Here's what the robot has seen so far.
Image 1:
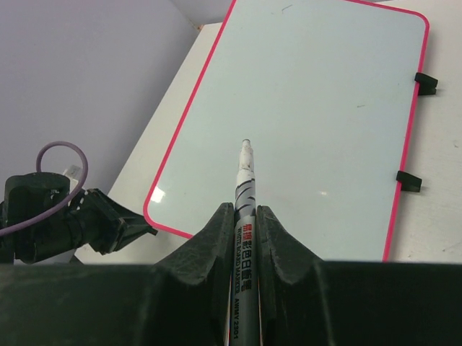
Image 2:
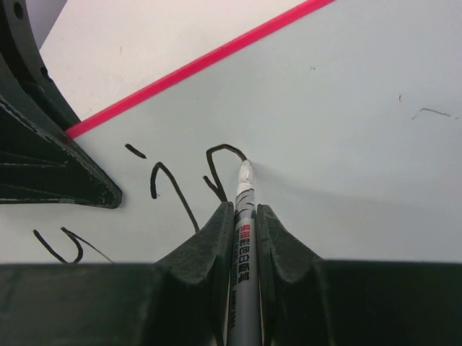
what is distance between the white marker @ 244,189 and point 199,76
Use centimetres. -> Around 6.4 cm.
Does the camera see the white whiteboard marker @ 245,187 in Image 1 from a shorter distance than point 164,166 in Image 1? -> yes
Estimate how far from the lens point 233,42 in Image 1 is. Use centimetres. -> About 46.4 cm from the camera.
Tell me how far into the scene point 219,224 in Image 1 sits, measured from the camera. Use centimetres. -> 11.3 cm or so.
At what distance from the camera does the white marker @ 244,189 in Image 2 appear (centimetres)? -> I'd estimate 15.7 cm.
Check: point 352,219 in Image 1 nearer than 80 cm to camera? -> yes
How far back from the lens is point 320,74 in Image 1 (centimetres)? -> Estimated at 43.5 cm.
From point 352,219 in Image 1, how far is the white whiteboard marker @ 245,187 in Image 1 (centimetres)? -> 26.6 cm
